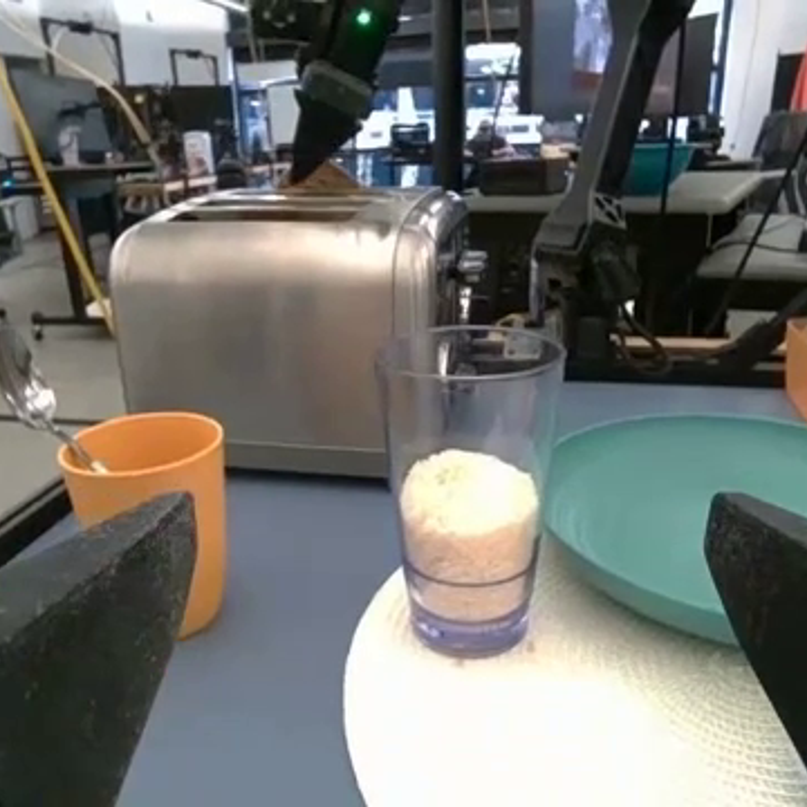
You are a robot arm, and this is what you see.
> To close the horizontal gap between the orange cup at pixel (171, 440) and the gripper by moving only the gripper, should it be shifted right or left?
Left.
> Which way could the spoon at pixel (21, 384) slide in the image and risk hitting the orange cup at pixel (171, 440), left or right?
Right.
